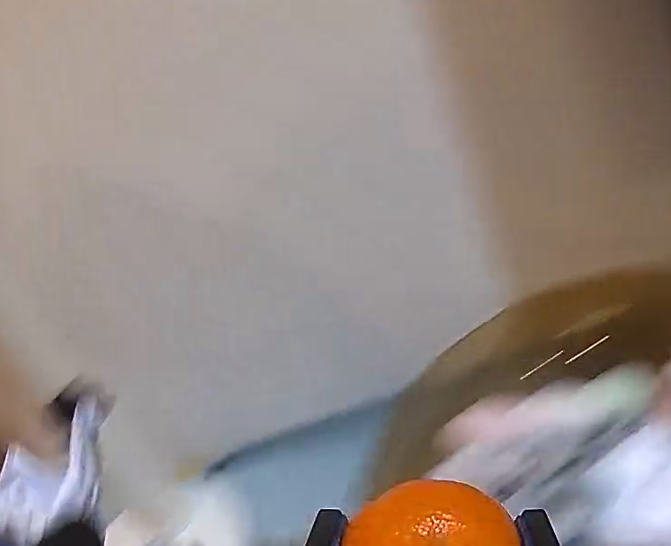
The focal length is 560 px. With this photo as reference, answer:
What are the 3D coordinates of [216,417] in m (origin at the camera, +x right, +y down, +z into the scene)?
(-0.099, 0.114, 0.433)

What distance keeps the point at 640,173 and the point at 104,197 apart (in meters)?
0.35

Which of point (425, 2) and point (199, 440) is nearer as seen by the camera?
point (425, 2)

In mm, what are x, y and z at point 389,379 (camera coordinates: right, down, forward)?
(39, 79, 405)

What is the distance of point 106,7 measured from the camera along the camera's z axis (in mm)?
291

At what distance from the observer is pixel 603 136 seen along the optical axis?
0.31 m

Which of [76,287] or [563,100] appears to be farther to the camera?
[76,287]

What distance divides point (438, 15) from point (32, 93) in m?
0.26

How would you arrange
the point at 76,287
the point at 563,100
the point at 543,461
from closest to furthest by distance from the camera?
the point at 543,461 < the point at 563,100 < the point at 76,287

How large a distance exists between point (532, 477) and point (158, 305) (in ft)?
0.91

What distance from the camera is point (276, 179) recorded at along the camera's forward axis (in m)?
0.34

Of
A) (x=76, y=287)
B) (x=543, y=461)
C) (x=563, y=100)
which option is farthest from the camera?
(x=76, y=287)

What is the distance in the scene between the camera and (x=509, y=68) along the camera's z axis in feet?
0.97

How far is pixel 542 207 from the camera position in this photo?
1.094 ft

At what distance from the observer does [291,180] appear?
341 millimetres

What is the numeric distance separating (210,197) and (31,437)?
1.044 feet

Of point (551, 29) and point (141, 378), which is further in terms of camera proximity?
point (141, 378)

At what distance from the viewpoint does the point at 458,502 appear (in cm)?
10.1

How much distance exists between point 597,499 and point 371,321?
7.85 inches

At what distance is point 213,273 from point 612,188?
26.8 centimetres

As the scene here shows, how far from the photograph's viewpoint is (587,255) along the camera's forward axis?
34.4cm

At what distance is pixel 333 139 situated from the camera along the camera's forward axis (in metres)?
0.33

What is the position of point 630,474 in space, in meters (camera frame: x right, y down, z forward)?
(0.141, 0.094, 0.226)
